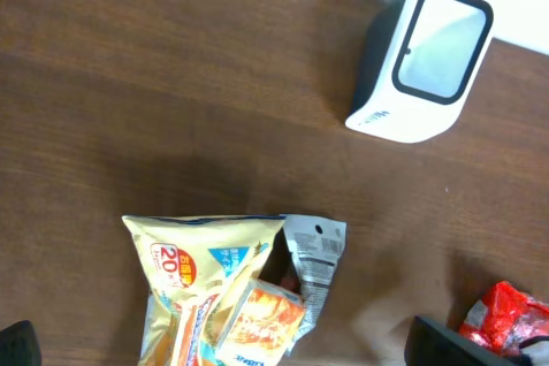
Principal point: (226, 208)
Assuming camera axes x right, y down, z forward, what's the position vector of the white barcode scanner with respect to the gripper fingertips, in cm?
Answer: 17.3, -17.7, 22.0
